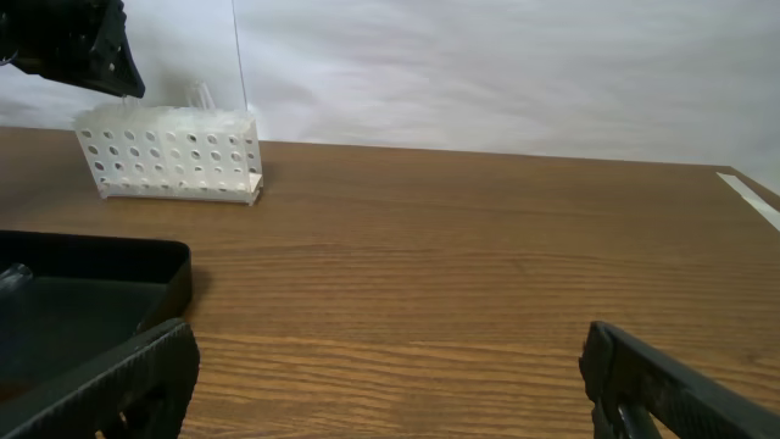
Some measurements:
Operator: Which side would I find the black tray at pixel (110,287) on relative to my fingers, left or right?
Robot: From the hand's current position, the black tray at pixel (110,287) is to the left.
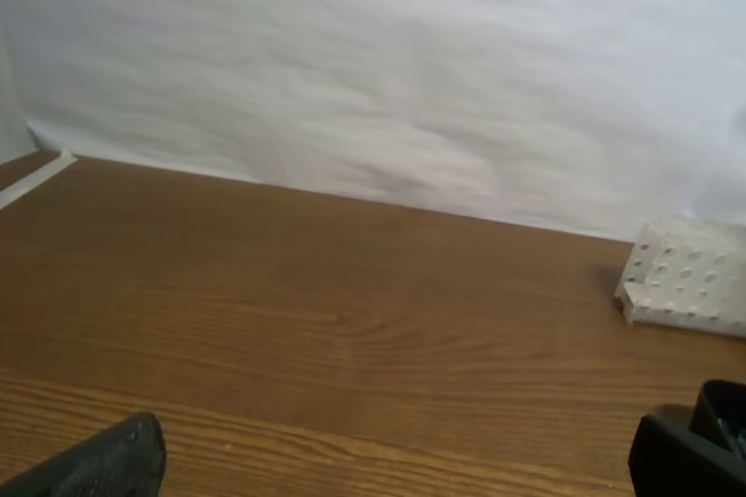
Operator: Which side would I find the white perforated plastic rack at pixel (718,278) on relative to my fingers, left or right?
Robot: From the hand's current position, the white perforated plastic rack at pixel (718,278) is to the right.
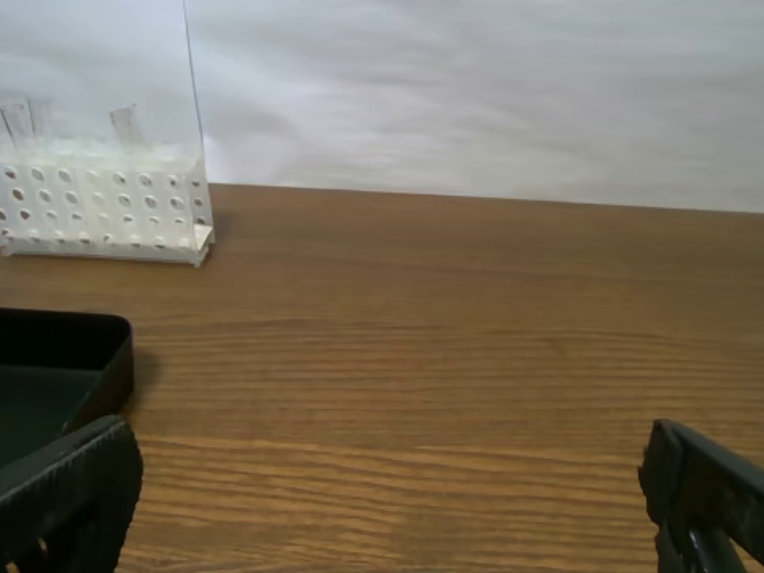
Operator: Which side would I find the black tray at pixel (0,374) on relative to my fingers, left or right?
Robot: From the hand's current position, the black tray at pixel (0,374) is to the left.
